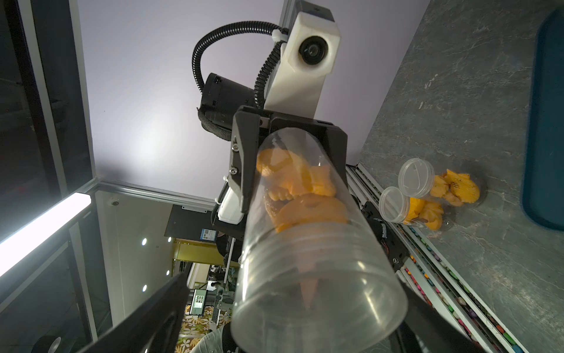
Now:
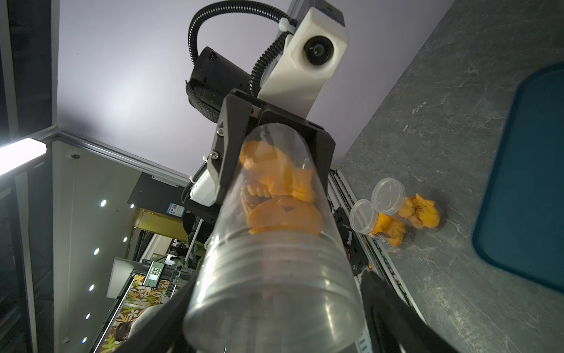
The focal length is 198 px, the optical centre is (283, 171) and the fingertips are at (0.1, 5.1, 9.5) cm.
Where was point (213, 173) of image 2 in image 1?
[235, 187]
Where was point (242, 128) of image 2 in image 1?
[254, 140]
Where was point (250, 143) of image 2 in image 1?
[264, 151]
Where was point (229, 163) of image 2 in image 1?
[248, 175]
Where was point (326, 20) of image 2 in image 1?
[315, 21]
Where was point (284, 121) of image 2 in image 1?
[293, 125]
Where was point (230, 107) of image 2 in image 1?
[240, 123]
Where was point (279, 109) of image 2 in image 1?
[286, 115]
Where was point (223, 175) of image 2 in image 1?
[244, 186]
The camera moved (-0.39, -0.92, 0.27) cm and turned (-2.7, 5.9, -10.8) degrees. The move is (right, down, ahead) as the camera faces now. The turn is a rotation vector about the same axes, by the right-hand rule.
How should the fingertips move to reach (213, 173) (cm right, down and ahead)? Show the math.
In image 1: (235, 187)
Lens distortion: small
Without the rotation = (235, 187) rotated by (2.7, -5.9, 10.8) degrees = (212, 167)
Disparity in y = 167 − 173 = -6 px, too small to triangulate
Depth ≈ 15.9 cm
Right of the camera = (x − centre x) × depth / focal length = (213 − 283) × 15.9 / 198 = -5.6 cm
Down from the camera = (y − centre y) × depth / focal length = (173 − 171) × 15.9 / 198 = 0.2 cm
Offset = (right, down, depth) − fingertips = (-5.6, 0.2, 15.9) − (0.1, 5.1, 9.5) = (-5.7, -4.9, 6.4) cm
Between the fingers? no
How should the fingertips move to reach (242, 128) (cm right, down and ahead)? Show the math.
In image 1: (254, 140)
Lens distortion: small
Without the rotation = (254, 140) rotated by (2.7, -5.9, 10.8) degrees = (240, 123)
Disparity in y = 123 − 128 = -5 px, too small to triangulate
Depth ≈ 14.2 cm
Right of the camera ≈ -2.9 cm
Down from the camera ≈ -2.9 cm
Offset = (right, down, depth) − fingertips = (-2.9, -2.9, 14.2) − (0.1, 5.1, 9.5) = (-3.0, -8.0, 4.7) cm
Between the fingers? no
